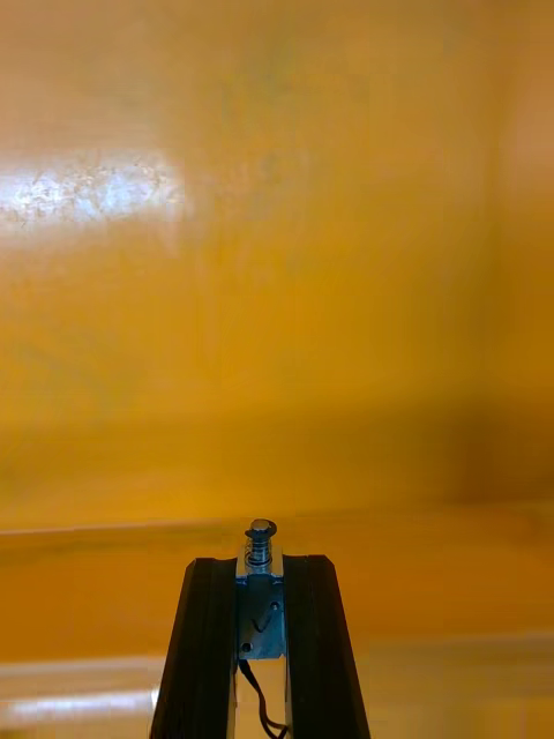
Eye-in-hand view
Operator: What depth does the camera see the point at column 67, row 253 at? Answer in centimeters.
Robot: 17.7 cm
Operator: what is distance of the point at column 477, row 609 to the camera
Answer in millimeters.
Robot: 161 mm
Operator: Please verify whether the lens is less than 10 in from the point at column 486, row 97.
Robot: Yes
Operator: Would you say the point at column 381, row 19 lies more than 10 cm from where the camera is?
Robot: Yes
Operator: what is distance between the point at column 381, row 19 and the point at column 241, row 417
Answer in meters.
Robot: 0.158 m
